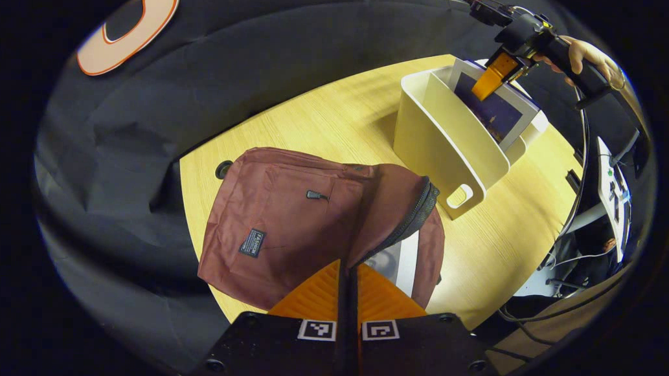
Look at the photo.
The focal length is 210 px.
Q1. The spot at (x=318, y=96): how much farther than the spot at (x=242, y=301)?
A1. About 0.285 m

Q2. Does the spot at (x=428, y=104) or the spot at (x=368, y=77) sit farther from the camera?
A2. The spot at (x=368, y=77)

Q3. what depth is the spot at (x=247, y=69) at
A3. About 0.335 m

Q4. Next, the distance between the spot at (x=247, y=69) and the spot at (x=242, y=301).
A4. About 0.478 m

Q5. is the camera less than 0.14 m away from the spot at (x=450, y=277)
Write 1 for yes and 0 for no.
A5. 0

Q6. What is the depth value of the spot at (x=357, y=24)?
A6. About 0.334 m

